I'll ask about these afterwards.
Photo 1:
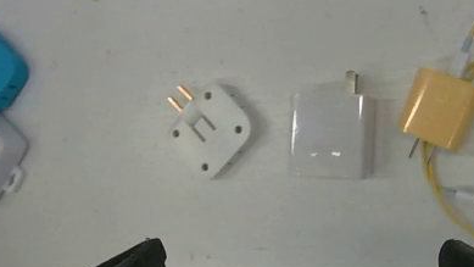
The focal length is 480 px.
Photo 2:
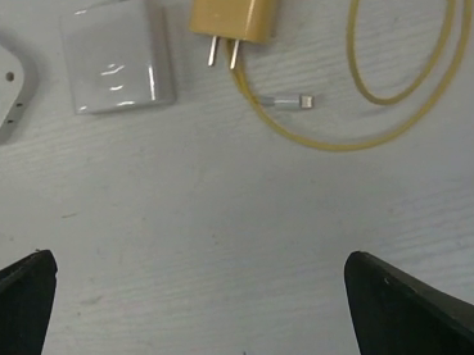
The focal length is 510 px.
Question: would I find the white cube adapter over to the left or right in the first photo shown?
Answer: Right

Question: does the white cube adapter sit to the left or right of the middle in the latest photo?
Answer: Left

